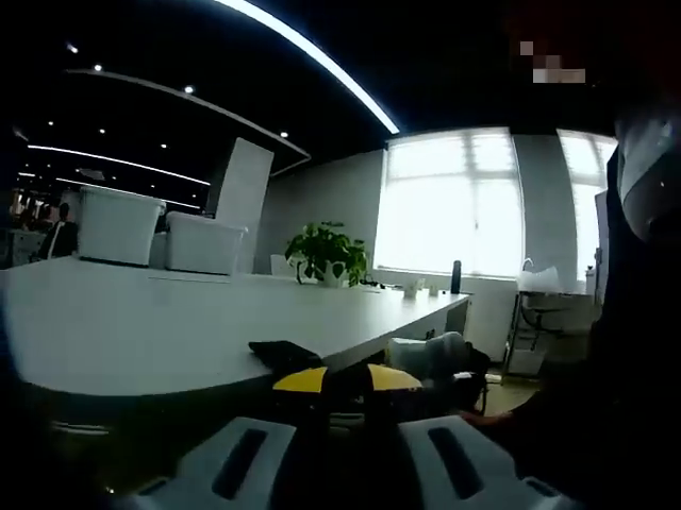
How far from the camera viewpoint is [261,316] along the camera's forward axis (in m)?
0.332

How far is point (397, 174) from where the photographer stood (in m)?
2.735

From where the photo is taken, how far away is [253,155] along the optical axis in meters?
2.989

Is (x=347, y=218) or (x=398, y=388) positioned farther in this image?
(x=347, y=218)

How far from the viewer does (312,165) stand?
148.01 inches

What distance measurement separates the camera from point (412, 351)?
0.177 metres

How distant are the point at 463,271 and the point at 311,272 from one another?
66.59 inches

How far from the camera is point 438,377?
0.160 metres

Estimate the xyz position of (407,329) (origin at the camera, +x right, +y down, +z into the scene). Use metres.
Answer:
(0.108, 0.130, 0.383)

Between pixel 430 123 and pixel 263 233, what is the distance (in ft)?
11.863

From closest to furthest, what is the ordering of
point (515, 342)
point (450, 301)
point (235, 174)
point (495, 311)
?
point (450, 301), point (515, 342), point (495, 311), point (235, 174)

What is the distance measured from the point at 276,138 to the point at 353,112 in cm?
124.8

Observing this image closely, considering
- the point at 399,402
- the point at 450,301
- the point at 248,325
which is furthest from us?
the point at 450,301

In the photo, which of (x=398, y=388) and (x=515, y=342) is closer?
(x=398, y=388)

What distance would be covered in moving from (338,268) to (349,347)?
2.592 feet

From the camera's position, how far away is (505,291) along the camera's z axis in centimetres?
174.9

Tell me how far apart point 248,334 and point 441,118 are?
3201 mm

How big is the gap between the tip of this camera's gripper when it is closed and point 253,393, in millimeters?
87

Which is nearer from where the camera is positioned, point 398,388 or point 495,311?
point 398,388

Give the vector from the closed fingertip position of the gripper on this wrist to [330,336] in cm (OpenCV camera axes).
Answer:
(-1.9, 5.0, 15.3)

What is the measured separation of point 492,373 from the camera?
1.590m

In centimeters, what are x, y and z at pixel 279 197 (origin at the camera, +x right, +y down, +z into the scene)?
(-135.1, -121.8, 419.5)

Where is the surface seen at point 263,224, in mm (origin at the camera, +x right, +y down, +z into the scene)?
(-1741, -699, 4387)

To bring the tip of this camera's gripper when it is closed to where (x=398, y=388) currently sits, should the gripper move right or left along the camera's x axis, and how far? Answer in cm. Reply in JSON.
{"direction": "right", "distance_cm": 2.3}

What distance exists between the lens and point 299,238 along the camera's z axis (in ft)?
3.708

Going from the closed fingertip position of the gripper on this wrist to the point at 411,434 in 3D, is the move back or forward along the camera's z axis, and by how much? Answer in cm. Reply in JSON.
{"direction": "back", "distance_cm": 7.5}

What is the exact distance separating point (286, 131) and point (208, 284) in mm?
3157
